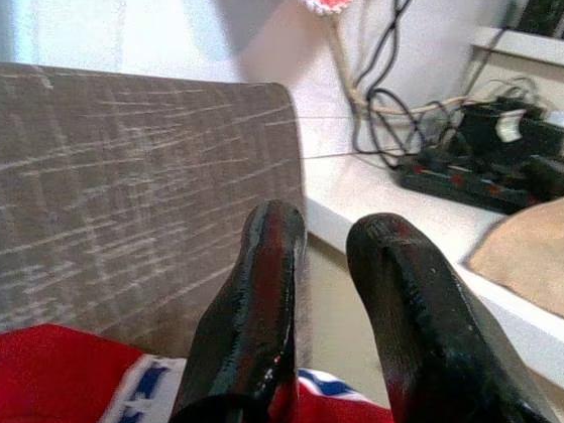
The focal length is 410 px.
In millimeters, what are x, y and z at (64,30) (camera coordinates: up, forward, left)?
(121, 274, 145)

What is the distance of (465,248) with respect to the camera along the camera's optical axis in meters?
0.392

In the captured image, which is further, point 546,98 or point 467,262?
point 546,98

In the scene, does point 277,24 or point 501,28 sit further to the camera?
point 501,28

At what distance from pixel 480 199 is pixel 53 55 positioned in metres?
0.487

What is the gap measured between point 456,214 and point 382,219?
42.9 centimetres

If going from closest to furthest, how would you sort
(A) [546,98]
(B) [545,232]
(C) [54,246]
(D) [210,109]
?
1. (C) [54,246]
2. (D) [210,109]
3. (B) [545,232]
4. (A) [546,98]

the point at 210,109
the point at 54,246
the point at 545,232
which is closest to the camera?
the point at 54,246

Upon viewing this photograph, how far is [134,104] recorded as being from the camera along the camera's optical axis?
28.4 centimetres

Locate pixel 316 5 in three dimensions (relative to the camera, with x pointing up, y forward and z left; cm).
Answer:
(14.9, 29.0, -2.5)

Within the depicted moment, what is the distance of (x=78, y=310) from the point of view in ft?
0.861

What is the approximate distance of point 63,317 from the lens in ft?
0.838

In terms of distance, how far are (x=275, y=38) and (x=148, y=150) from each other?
19.4cm

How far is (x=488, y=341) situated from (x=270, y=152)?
319mm

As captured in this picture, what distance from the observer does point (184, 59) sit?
346mm

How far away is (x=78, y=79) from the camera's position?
26.0 cm

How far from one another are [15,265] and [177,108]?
0.486 ft

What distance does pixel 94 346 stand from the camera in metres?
0.209

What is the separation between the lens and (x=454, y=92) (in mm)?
755

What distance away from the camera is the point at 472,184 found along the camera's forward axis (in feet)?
1.727

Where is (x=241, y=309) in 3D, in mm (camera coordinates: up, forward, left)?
(-15, 64, 6)

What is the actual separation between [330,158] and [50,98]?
37.7 cm

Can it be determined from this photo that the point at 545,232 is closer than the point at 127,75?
No
